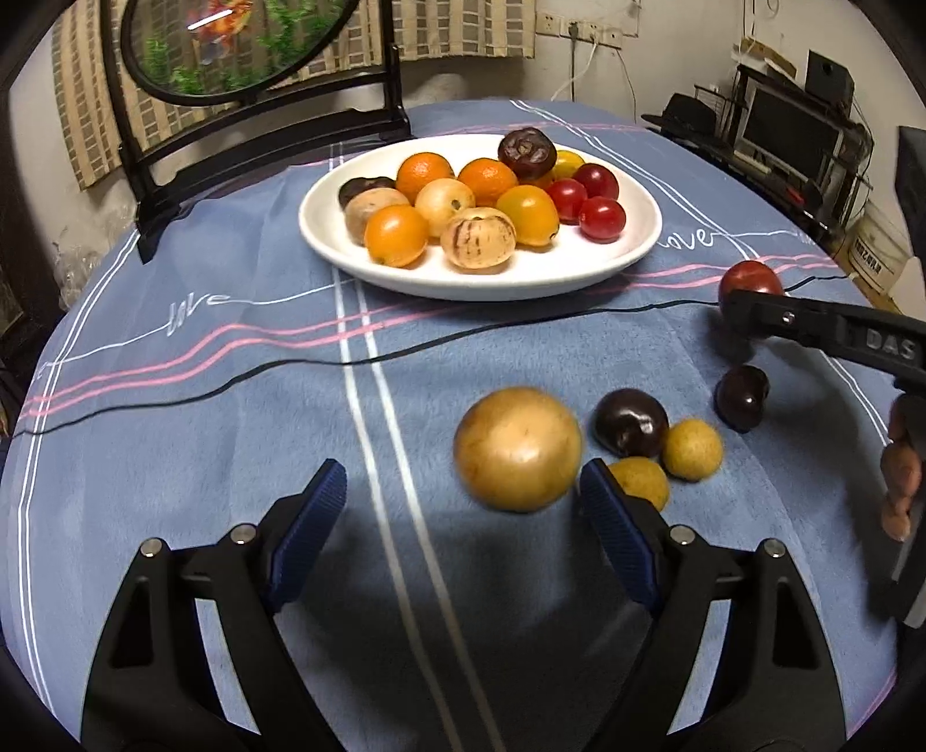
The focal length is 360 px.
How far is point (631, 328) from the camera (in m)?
0.173
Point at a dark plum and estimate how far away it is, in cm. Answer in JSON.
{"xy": [630, 421], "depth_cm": 12.3}
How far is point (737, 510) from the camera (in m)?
0.111
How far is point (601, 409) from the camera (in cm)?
13.1
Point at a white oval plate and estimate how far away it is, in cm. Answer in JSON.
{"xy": [480, 284], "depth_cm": 14.8}
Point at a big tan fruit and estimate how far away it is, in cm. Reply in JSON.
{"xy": [517, 448], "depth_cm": 10.9}
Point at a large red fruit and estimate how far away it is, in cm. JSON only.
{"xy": [749, 281], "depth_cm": 13.1}
